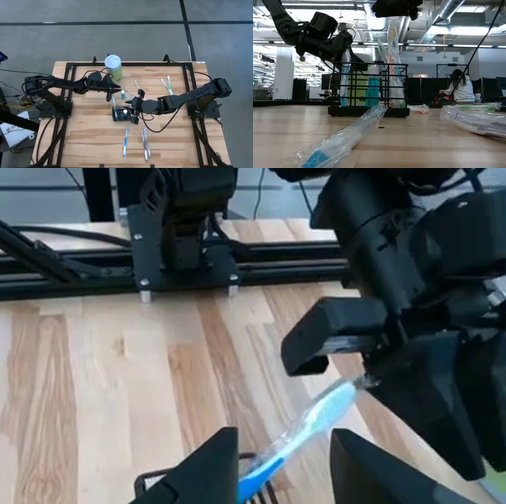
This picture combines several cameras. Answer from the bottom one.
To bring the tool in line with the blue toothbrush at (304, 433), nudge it right.
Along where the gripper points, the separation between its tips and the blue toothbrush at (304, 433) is 0.096 metres.
